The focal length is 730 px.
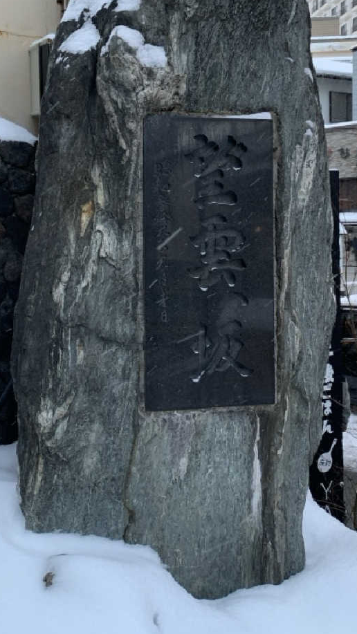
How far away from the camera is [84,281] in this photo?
4.45 metres

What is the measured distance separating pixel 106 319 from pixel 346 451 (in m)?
7.78

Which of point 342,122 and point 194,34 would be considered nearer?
point 194,34

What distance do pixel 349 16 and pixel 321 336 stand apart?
7039 cm

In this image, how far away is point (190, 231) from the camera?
454 cm

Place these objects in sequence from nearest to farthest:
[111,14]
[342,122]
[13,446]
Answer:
[111,14], [13,446], [342,122]

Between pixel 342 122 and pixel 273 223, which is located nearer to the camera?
pixel 273 223

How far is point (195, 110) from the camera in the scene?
4.49 m

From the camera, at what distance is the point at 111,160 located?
171 inches

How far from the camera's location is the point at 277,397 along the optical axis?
191 inches

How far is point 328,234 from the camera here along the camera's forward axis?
506 centimetres

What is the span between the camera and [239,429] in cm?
477

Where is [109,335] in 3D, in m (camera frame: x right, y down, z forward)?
(-0.42, 0.11, 4.49)

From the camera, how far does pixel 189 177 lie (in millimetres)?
4510

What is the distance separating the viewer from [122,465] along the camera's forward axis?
455 centimetres

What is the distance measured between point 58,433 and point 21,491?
1.81 feet

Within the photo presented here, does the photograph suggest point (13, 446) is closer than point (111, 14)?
No

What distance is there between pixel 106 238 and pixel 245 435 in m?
1.55

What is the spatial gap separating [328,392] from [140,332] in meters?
3.11

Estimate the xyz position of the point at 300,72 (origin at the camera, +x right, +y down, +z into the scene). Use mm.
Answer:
(810, -1621, 4735)

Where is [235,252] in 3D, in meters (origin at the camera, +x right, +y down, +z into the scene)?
(0.36, -0.41, 4.66)

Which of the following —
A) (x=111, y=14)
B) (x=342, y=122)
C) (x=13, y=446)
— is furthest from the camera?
(x=342, y=122)

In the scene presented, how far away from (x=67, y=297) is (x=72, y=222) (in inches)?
18.1
